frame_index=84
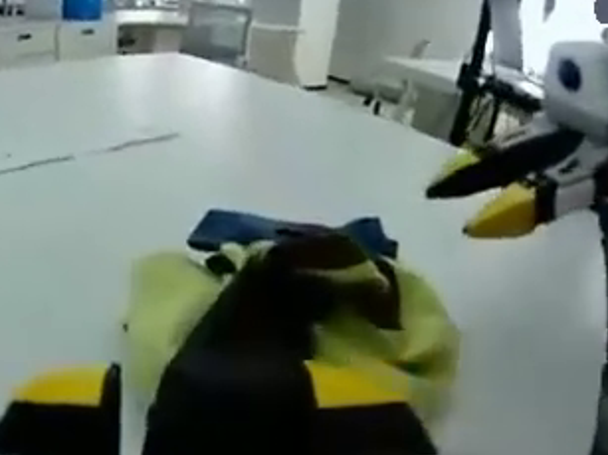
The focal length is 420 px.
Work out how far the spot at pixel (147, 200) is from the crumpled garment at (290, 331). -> 23.5 cm.
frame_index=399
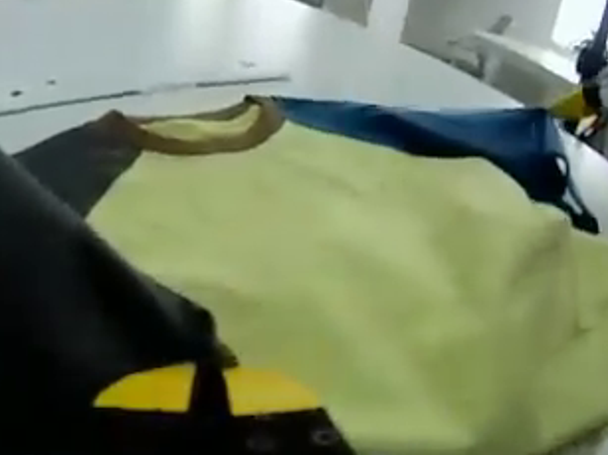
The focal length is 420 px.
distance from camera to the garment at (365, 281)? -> 19.0 cm.
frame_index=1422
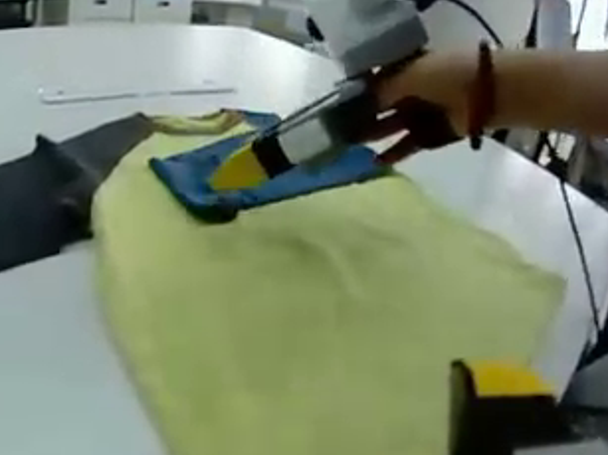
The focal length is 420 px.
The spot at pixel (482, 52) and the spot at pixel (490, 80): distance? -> 1.9 cm.
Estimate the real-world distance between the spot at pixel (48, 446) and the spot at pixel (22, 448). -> 1.2 cm.
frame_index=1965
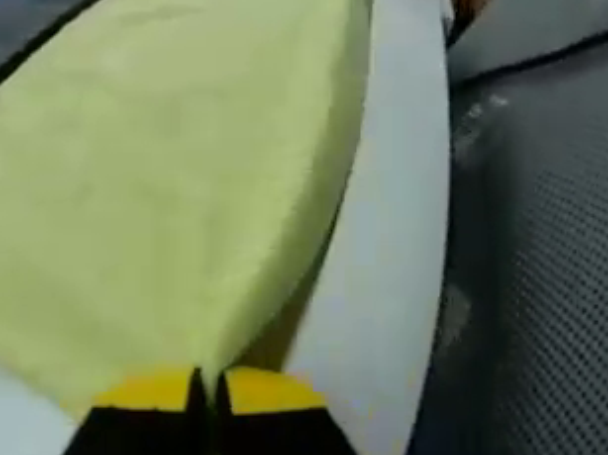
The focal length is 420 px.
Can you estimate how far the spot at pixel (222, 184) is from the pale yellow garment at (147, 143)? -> 4.7 cm.
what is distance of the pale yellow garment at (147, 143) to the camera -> 18.6 cm.
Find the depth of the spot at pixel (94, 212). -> 16.2 cm.
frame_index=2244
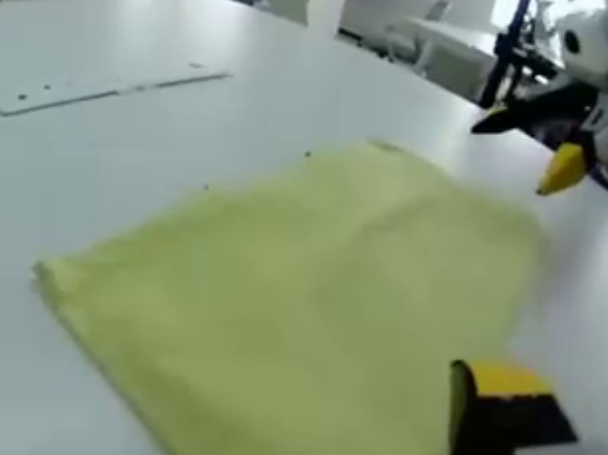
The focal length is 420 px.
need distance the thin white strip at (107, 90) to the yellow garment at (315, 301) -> 31.5 cm.
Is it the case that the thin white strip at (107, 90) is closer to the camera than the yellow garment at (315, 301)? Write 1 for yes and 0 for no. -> 0
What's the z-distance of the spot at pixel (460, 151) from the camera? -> 51.0 cm.
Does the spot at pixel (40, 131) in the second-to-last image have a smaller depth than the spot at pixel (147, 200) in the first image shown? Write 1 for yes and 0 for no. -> 1
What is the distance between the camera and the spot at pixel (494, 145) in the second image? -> 32.3 cm.
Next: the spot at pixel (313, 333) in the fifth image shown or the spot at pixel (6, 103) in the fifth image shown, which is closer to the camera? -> The spot at pixel (313, 333) in the fifth image shown.
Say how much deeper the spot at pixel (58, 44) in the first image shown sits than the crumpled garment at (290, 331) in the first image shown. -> 170.9 cm.
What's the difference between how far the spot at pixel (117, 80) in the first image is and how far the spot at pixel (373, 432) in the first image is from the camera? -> 69.3 cm.
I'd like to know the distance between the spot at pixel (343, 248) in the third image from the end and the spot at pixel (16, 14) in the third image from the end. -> 337.8 cm.
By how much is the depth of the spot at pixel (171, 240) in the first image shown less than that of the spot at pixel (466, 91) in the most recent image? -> 215.6 cm.
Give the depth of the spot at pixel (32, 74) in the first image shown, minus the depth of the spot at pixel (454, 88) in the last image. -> -176.6 cm.
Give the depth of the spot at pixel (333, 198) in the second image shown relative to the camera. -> 24.3 cm.
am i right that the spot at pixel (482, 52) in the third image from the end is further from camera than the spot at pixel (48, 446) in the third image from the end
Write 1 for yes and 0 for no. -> 1
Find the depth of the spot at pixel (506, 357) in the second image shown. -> 13.8 cm.
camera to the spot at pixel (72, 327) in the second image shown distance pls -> 10.6 cm.
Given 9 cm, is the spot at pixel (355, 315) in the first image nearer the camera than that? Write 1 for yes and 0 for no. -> 0
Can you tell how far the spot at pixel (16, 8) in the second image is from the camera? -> 48.4 cm.
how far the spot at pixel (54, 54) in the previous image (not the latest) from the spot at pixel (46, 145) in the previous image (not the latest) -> 9.0 cm.
